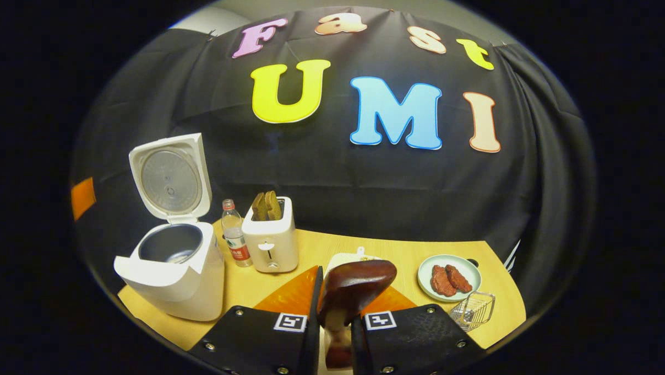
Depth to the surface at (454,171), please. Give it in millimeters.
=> 566 millimeters.
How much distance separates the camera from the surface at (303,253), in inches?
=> 19.5 inches.
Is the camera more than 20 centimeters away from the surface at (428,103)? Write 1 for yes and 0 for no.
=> 1
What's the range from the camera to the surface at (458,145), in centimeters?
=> 54.2 centimeters.
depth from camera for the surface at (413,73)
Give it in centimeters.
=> 49.5 centimeters.
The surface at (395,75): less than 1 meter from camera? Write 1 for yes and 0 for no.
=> 1
